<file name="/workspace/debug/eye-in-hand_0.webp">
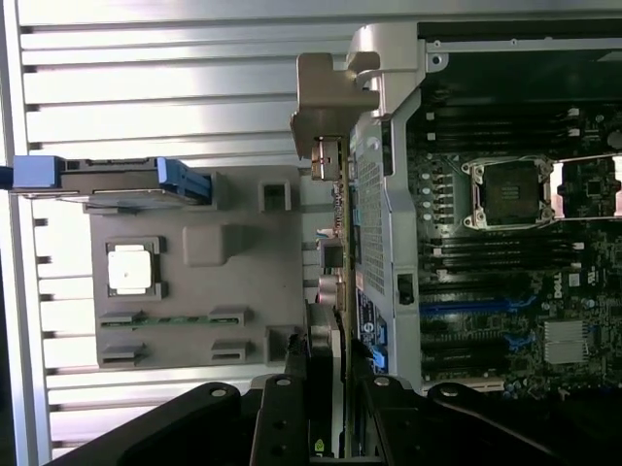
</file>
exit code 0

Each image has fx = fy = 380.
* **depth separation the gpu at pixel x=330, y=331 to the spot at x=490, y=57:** 5 inches
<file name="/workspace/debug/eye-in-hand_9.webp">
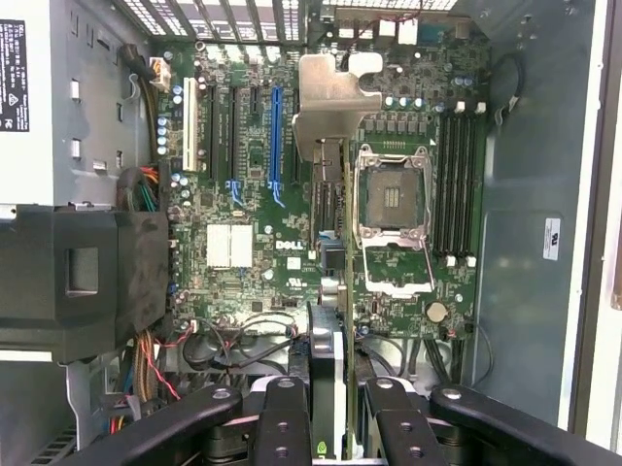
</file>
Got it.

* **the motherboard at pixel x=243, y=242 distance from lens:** 15 inches
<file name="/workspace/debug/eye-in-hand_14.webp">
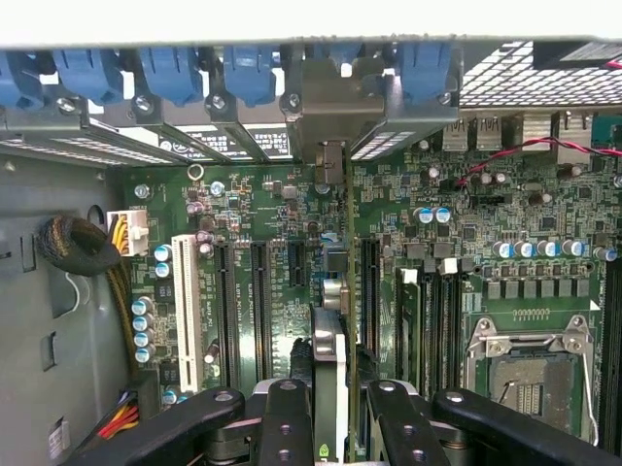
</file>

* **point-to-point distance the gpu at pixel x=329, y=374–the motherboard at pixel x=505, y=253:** 5 inches
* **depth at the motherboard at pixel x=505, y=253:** 8 inches
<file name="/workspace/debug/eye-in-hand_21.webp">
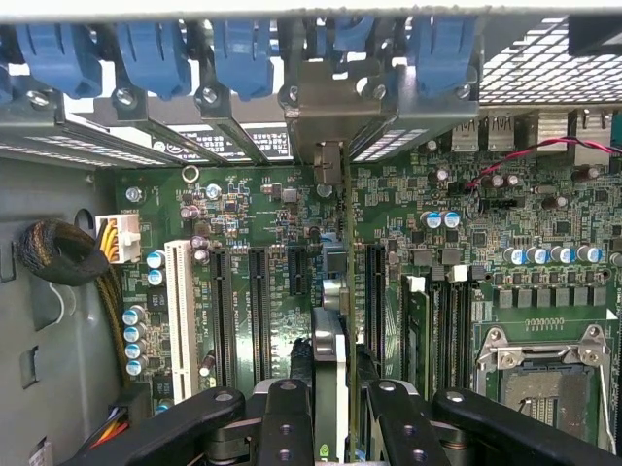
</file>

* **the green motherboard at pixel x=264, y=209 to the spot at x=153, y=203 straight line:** 2 inches
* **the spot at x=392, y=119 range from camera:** 4 inches
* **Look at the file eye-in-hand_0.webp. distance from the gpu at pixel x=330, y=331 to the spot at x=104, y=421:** 16 inches
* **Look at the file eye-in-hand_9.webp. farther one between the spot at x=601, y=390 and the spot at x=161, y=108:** The spot at x=161, y=108
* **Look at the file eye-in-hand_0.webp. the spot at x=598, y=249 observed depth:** 16 inches
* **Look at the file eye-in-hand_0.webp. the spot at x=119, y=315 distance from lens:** 15 inches
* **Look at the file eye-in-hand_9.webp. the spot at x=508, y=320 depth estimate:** 13 inches
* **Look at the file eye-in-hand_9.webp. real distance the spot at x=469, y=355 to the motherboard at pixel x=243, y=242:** 10 inches
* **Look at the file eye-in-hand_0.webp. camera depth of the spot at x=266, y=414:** 3 inches
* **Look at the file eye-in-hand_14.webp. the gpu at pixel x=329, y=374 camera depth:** 5 inches
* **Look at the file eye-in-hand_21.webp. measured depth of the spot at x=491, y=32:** 3 inches
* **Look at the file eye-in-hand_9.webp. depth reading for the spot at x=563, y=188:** 10 inches
